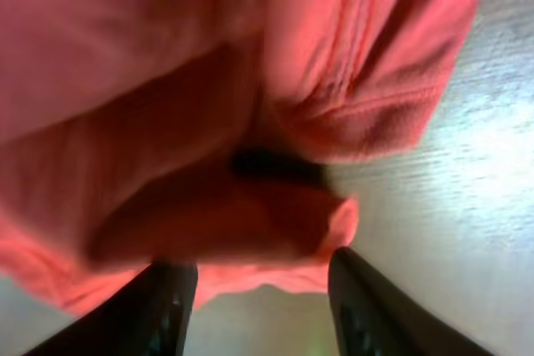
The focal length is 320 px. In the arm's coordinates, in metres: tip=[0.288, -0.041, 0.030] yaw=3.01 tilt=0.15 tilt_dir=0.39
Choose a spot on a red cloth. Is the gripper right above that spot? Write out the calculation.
Red cloth: pixel (96, 188)
Spot straight below the gripper: (269, 244)
Gap right in the image: about -0.067 m
Gap up in the image: about 0.014 m
Image right, in the arm's axes = (cos(yaw), sin(yaw)) = (cos(3.01), sin(3.01)) = (-0.991, 0.131)
Image up, in the arm's axes = (-sin(yaw), cos(yaw)) = (-0.131, -0.991)
Move = gap right * image right + gap up * image up = -0.067 * (-0.991, 0.131) + 0.014 * (-0.131, -0.991) = (0.065, -0.023) m
New position = tip + move = (0.288, -0.041) + (0.065, -0.023) = (0.353, -0.064) m
Distance to move = sqrt(0.065^2 + (-0.023)^2) = 0.069 m
Lined up (within 0.02 m)? 0.069 >= 0.02, so no
